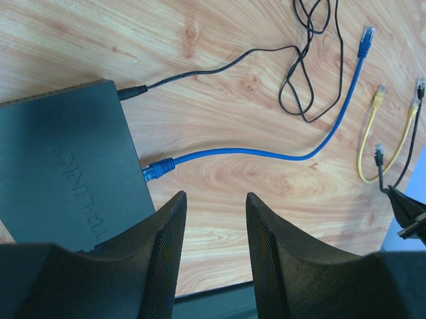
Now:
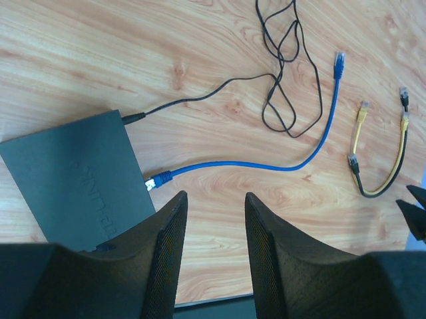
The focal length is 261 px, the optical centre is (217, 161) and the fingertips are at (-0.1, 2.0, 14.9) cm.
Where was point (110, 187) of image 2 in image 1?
[101, 180]
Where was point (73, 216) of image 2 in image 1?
[52, 215]
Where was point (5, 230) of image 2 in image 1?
out of view
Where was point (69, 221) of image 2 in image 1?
[47, 221]
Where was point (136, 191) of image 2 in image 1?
[132, 184]
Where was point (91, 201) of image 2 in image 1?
[76, 196]
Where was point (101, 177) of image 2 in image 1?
[89, 168]
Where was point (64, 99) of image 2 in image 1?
[38, 59]
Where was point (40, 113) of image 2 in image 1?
[4, 77]
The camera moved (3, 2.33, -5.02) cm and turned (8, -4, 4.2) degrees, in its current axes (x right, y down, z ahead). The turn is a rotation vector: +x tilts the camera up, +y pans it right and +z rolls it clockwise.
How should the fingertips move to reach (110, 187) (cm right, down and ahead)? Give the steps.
Match in image 1: (101, 180)
Lens distortion: small
Corrected for the turn = (101, 180) rotated by (-8, 4, -4.2) degrees = (123, 224)
Shift in y = 224 - 187 = 37 px
Pixels from centre = 224 - 161 = 63 px
Depth = (focal length * move down - pixels from centre * move ahead) / shift = (261 * 2.33 - 63 * (-5.02)) / 37 = (608.13 - (-316.26)) / 37 = 924.39 / 37 = 25.0 cm
Right of the camera = (x - centre x) * depth / focal length = (110 - 217) * 25.0 / 261 = -10.2 cm
Down from the camera = (y - centre y) * depth / focal length = (187 - 161) * 25.0 / 261 = 2.5 cm
Offset = (right, down, depth) - fingertips = (-10.2, 2.5, 25.0) - (-0.1, 2.0, 14.9) = (-10.1, 0.5, 10.1) cm
Between the fingers? no
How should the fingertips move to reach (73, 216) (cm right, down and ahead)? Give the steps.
Match in image 1: (52, 215)
Lens distortion: small
Corrected for the turn = (52, 215) rotated by (-8, 4, -4.2) degrees = (76, 263)
Shift in y = 263 - 216 = 47 px
Pixels from centre = 263 - 161 = 102 px
Depth = (focal length * move down - pixels from centre * move ahead) / shift = (261 * 2.33 - 102 * (-5.02)) / 47 = (608.13 - (-512.04)) / 47 = 1120.17 / 47 = 23.8 cm
Right of the camera ~ -13.3 cm
Down from the camera ~ 5.1 cm
Offset = (right, down, depth) - fingertips = (-13.3, 5.1, 23.8) - (-0.1, 2.0, 14.9) = (-13.2, 3.1, 8.9) cm
Between the fingers? no
